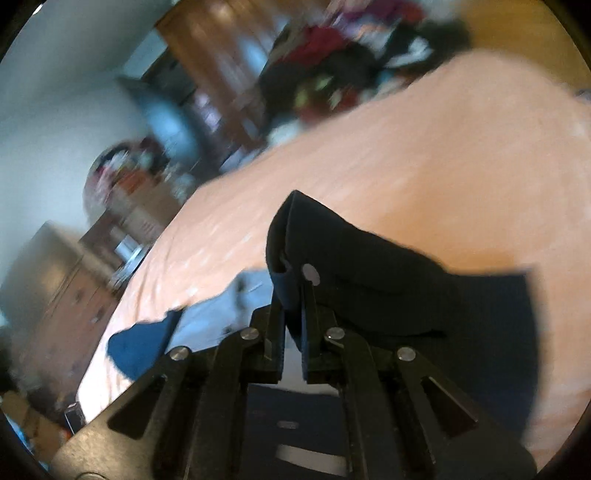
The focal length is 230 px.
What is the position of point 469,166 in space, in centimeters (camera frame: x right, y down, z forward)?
(32.0, -13.1, 30.6)

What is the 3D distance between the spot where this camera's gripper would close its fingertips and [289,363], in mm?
187

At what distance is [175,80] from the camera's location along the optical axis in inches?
82.60

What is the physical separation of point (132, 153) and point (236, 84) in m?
1.124

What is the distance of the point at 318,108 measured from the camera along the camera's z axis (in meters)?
1.293

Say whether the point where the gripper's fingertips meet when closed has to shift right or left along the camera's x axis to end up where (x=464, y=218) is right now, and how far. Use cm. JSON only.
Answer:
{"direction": "right", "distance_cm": 25.0}

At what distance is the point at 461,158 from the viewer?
330 millimetres

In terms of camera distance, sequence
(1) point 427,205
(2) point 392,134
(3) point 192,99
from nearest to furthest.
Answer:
1. (1) point 427,205
2. (2) point 392,134
3. (3) point 192,99

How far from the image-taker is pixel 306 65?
3.344ft

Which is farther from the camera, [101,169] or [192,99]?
[192,99]

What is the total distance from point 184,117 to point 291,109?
6.277 feet

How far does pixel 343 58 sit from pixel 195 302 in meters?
1.328

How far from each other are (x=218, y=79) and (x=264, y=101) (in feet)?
2.177

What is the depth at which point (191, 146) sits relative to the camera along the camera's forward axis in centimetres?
235.7

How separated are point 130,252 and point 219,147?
192.8cm

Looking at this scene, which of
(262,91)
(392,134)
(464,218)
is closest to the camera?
(464,218)

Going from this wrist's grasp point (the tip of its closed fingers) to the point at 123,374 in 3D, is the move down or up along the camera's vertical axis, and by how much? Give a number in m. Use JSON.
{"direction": "down", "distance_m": 0.321}

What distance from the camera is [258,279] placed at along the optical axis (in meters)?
0.426

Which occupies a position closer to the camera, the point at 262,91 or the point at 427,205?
the point at 427,205

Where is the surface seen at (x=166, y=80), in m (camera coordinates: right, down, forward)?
(-1.615, -2.043, 2.074)

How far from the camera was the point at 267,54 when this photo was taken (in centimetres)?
135.9

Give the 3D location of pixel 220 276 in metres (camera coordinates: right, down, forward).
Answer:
(-0.165, 0.086, 0.508)

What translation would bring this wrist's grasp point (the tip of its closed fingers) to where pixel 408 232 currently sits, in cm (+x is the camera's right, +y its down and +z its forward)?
(17.7, -4.7, 18.9)

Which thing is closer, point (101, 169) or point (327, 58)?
point (327, 58)

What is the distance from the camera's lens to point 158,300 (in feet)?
1.906

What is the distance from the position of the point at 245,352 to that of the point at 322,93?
151.0 cm

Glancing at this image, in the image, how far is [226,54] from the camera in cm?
136.7
